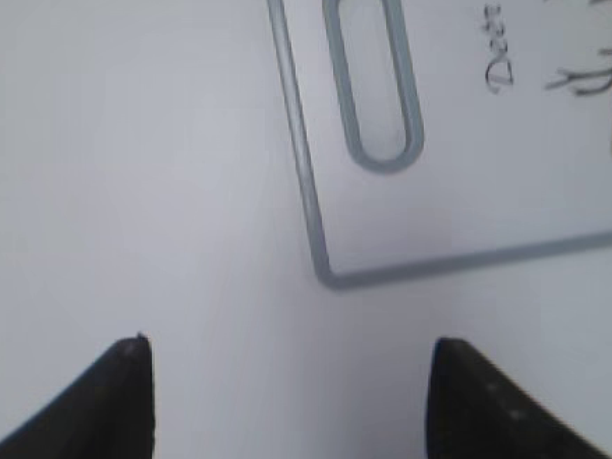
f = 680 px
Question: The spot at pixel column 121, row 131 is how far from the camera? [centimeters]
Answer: 35.6 centimeters.

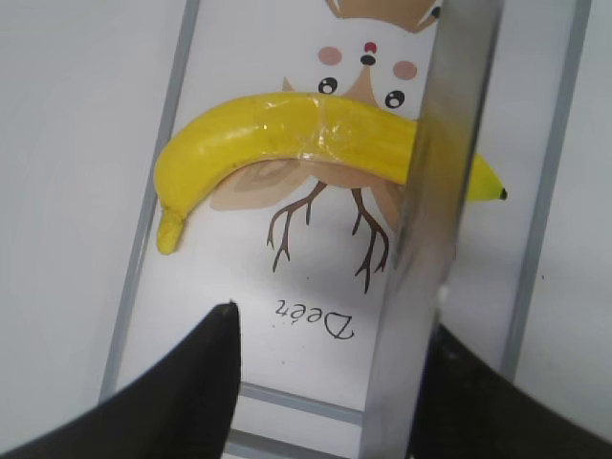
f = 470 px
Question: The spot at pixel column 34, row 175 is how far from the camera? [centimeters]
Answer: 28.1 centimeters.

